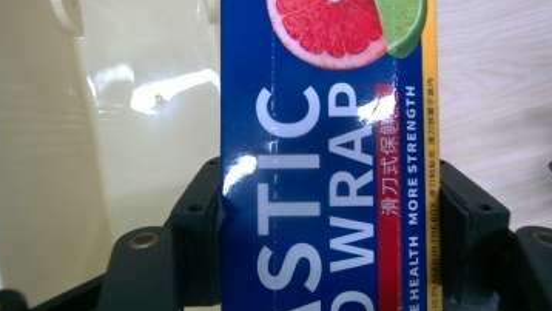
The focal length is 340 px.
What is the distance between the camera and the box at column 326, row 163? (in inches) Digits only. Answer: 3.1
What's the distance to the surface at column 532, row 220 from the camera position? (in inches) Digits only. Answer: 16.7
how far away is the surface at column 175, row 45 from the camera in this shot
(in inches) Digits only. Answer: 13.7
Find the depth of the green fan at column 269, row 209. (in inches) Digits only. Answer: no green fan visible
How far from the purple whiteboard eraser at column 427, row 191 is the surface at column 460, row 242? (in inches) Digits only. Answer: no purple whiteboard eraser visible
